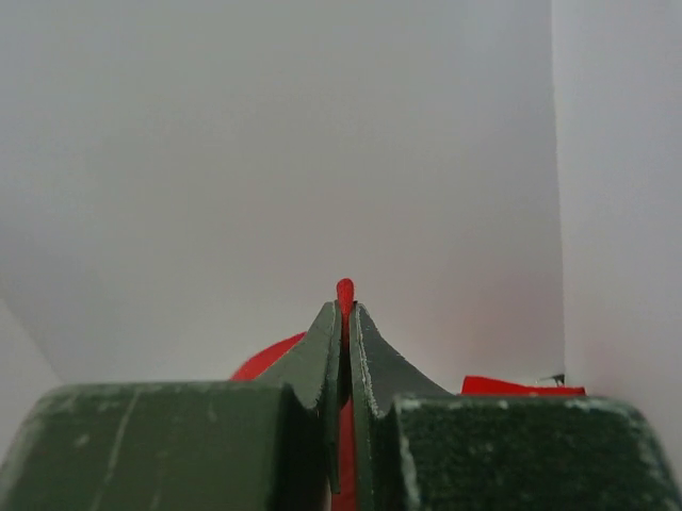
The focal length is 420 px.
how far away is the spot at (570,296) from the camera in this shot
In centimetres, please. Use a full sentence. Measured from the camera, the spot at (570,296) is 80.0 cm away.
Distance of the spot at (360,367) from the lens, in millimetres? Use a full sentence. The camera sees the spot at (360,367) at a depth of 88 mm.
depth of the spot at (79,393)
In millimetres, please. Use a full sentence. The spot at (79,393) is at a depth of 34 mm.
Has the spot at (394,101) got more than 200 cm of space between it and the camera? no
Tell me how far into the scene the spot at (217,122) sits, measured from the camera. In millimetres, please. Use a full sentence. The spot at (217,122) is at a depth of 726 mm.
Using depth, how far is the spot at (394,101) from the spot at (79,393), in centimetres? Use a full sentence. The actual distance between the spot at (394,101) and the spot at (79,393) is close to 72.5 cm.
